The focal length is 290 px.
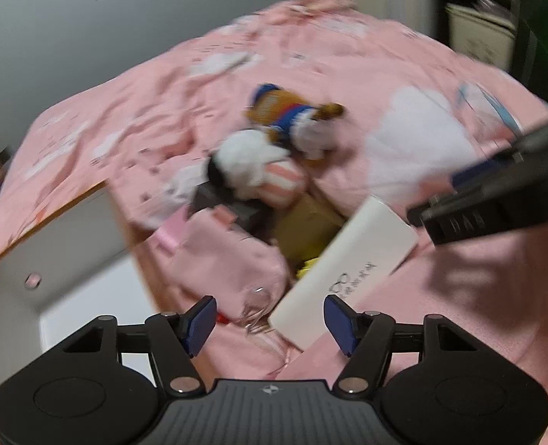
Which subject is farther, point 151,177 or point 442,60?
point 442,60

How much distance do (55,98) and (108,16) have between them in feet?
2.02

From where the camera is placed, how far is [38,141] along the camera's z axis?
699 millimetres

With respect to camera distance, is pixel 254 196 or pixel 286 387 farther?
pixel 254 196

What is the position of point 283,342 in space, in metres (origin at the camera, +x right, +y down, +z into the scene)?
(0.010, 0.122, 0.276)

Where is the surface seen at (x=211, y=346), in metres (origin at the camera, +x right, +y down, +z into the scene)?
(-0.065, 0.128, 0.275)

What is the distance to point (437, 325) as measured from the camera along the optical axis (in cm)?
8.5

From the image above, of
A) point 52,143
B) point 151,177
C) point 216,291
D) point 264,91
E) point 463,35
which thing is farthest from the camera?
point 463,35

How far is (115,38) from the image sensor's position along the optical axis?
4.325ft

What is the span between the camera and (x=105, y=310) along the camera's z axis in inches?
12.27

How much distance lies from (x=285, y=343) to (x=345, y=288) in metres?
0.09

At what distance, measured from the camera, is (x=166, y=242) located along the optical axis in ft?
1.16

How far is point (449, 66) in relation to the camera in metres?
0.53

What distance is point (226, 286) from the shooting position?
28.3 centimetres

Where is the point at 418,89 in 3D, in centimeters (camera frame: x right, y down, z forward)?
(16.0, -15.0, 26.6)

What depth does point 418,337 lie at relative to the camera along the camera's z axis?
86 millimetres

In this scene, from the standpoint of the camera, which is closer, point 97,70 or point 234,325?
point 234,325

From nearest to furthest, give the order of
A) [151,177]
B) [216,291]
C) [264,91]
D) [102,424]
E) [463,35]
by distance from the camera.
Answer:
1. [102,424]
2. [216,291]
3. [264,91]
4. [151,177]
5. [463,35]

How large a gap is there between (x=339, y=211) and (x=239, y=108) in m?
0.33

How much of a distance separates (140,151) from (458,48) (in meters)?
1.99

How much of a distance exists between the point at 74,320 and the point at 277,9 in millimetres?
1217

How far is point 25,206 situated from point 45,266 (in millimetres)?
279

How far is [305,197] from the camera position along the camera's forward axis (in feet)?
0.98
